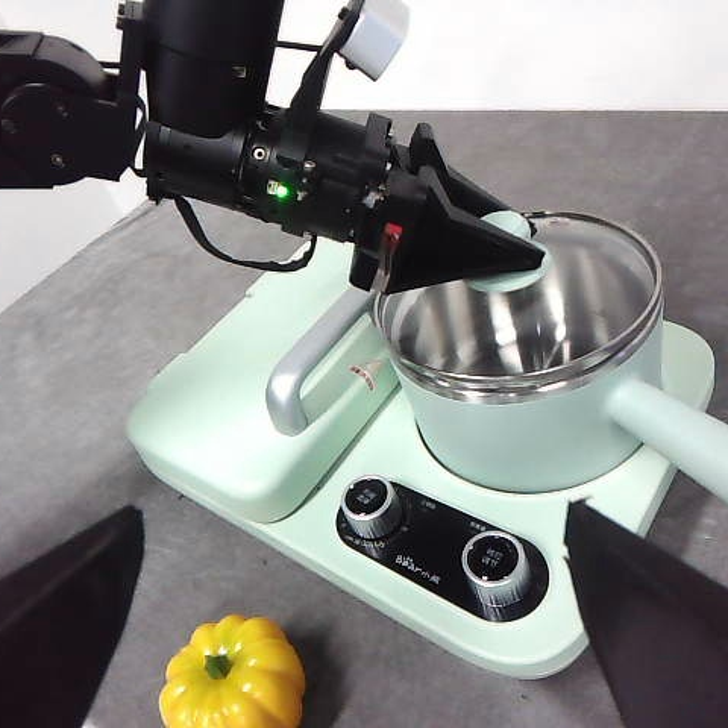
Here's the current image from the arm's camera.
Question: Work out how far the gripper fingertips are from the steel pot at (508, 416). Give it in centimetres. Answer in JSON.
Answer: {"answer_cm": 24.0}

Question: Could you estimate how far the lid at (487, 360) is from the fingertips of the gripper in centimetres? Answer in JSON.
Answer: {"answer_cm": 29.5}

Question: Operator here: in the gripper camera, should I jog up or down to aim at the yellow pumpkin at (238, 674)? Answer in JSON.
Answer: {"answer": "down"}

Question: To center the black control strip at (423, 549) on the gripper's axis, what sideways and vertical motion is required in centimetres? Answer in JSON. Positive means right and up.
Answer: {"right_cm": 3.9, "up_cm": -16.8}

